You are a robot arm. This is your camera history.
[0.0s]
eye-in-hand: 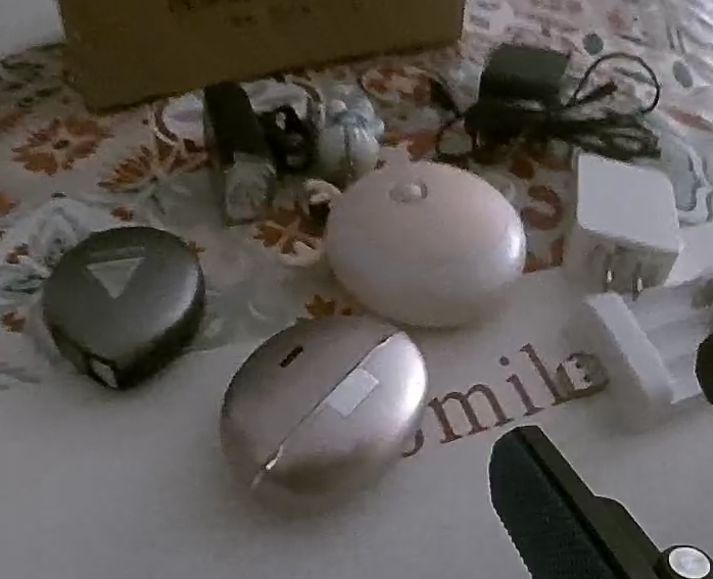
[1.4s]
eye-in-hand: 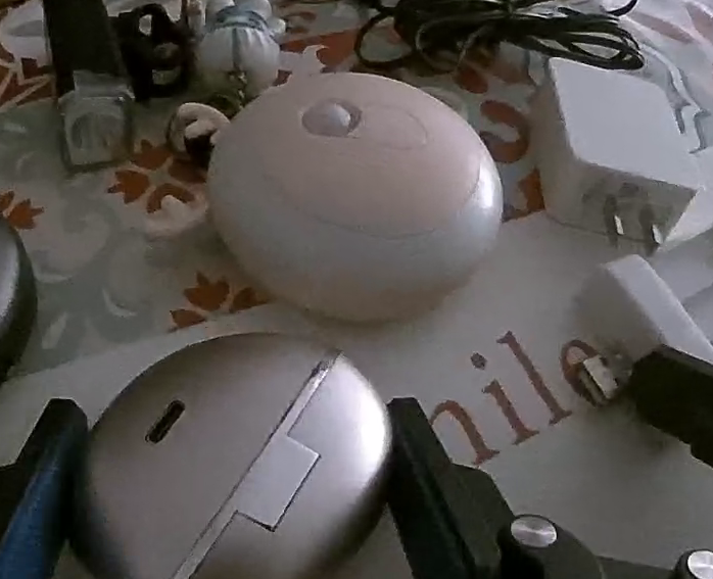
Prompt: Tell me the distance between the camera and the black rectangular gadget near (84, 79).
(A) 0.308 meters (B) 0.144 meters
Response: (B)

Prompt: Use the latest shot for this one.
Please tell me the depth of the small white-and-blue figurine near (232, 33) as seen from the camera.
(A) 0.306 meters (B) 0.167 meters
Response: (B)

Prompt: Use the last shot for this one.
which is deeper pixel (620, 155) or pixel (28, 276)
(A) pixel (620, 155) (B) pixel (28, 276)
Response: (A)

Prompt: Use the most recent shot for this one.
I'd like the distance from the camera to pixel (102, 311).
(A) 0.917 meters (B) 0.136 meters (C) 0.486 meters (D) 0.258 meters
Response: (B)

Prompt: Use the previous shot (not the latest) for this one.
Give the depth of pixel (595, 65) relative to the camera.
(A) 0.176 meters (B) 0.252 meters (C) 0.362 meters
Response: (C)

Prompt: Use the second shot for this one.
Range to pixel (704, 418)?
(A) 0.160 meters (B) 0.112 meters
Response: (B)

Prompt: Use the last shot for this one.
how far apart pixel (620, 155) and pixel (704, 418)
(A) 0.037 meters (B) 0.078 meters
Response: (B)

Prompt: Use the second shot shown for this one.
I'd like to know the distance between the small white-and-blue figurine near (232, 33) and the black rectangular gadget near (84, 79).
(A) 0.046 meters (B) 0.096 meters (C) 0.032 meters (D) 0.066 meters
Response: (A)

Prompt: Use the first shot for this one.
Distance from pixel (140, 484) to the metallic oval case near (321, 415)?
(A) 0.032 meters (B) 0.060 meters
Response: (B)

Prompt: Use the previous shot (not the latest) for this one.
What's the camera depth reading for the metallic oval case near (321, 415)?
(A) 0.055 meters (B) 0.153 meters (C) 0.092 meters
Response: (B)

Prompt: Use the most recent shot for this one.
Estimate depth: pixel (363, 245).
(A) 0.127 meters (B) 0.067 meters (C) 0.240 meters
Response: (A)

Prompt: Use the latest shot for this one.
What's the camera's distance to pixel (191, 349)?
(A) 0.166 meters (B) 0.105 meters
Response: (B)

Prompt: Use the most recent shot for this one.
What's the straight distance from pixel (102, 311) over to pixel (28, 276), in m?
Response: 0.021 meters

